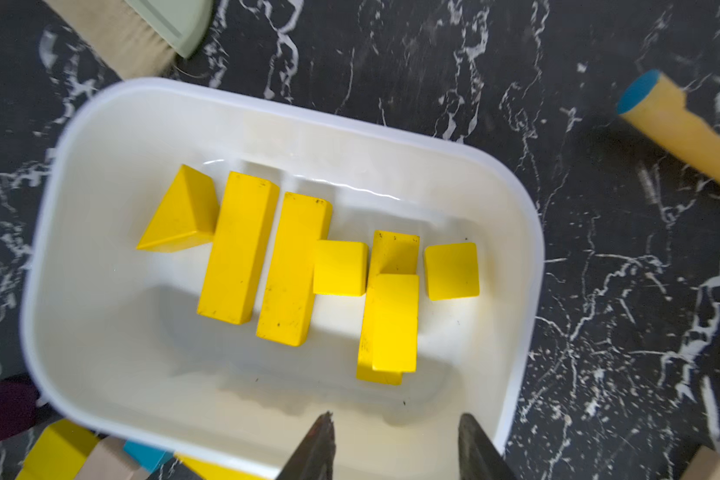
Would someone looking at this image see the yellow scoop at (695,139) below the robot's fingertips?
no

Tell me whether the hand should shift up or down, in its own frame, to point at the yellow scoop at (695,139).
up

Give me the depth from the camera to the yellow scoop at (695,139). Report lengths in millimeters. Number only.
177

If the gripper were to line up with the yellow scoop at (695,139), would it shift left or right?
right

